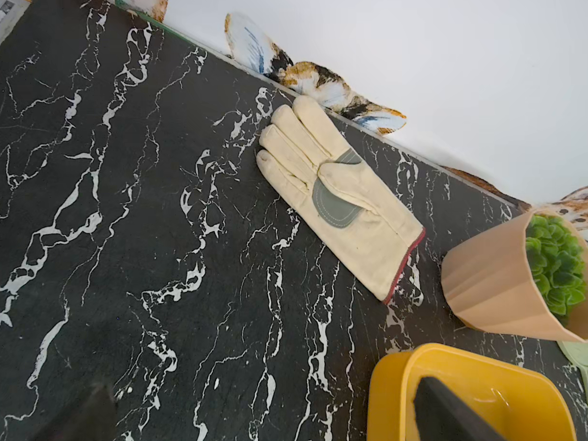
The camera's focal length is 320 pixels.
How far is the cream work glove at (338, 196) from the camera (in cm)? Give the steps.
True size: about 24.4 cm
Opposite edges: (272, 117), (401, 270)
Size in pixels = sqrt((401 - 272)^2 + (270 - 117)^2) = 200 px
Distance from the camera = focal length * true size / size in pixels = 320 * 24.4 / 200 = 39.0 cm
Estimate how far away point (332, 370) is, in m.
0.341
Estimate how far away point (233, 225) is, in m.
0.350
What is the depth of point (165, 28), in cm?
42.0
